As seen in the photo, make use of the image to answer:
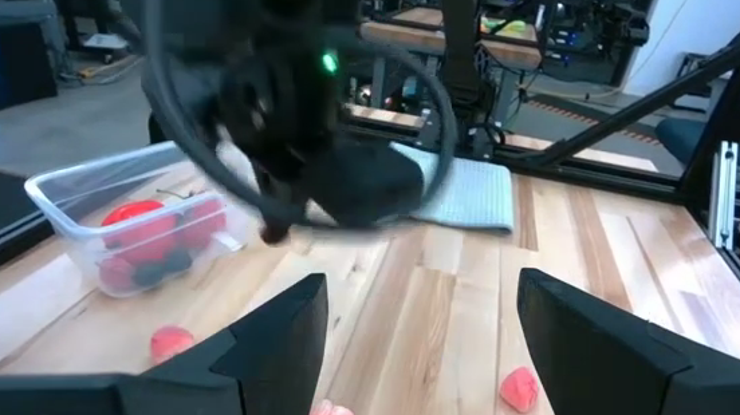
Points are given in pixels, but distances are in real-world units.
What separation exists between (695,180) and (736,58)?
6.74 inches

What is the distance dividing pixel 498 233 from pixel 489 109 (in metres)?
0.217

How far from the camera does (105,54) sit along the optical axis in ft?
13.103

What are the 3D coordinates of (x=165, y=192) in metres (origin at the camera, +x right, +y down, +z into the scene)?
(-0.219, -0.016, 0.471)

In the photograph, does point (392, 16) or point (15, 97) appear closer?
point (392, 16)

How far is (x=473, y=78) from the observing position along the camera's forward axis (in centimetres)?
60.6

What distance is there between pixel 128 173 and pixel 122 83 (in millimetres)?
3767

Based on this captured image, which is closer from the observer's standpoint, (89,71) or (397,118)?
(397,118)

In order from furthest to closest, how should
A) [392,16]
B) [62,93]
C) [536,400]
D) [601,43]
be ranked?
1. [62,93]
2. [392,16]
3. [601,43]
4. [536,400]

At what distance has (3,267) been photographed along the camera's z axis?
399 mm

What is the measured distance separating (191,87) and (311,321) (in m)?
0.153

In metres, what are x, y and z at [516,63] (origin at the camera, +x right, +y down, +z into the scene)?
(0.609, -0.596, 1.787)

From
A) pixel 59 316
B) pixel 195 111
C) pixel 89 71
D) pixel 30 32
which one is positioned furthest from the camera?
pixel 89 71

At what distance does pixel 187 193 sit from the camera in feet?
1.602

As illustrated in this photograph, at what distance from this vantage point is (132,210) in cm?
39.7

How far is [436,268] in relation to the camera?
0.457 m

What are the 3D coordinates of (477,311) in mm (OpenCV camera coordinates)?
(103, 99, 407)

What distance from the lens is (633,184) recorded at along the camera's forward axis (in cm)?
66.0

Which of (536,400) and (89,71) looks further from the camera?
(89,71)

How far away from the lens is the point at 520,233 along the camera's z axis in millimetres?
533

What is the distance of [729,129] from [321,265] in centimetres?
58.8

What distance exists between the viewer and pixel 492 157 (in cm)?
69.1

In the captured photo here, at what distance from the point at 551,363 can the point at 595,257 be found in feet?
1.563
